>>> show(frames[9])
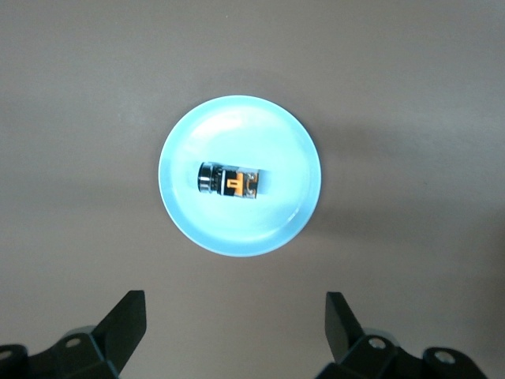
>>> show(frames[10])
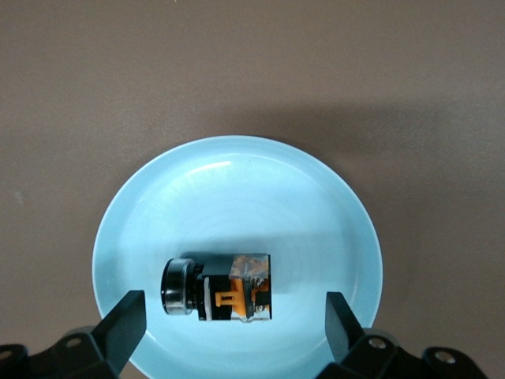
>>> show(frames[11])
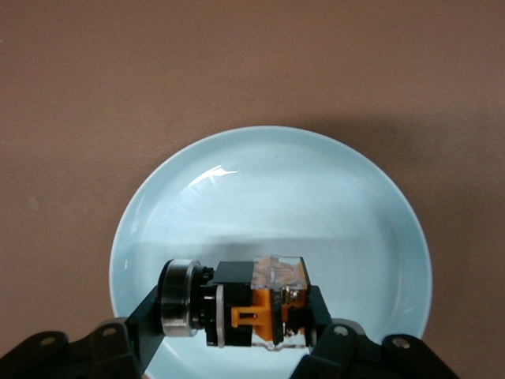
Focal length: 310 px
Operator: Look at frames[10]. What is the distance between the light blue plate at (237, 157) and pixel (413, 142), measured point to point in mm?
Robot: 115 mm
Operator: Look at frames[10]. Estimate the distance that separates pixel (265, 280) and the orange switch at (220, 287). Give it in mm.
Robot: 27 mm
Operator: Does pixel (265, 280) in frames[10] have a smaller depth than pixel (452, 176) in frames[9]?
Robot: yep
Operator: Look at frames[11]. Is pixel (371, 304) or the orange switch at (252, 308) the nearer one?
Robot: the orange switch at (252, 308)
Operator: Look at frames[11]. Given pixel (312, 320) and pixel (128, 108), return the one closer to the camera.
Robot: pixel (312, 320)
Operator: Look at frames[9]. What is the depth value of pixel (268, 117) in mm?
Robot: 340 mm
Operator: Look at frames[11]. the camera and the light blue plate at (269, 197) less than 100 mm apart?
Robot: nope
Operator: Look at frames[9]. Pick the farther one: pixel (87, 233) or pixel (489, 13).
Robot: pixel (87, 233)
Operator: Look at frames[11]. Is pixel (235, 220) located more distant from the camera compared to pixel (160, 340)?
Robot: yep
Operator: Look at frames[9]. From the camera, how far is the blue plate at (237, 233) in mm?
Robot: 376 mm
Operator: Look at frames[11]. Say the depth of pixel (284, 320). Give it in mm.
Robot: 127 mm
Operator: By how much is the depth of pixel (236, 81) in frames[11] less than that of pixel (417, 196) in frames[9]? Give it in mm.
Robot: 183 mm
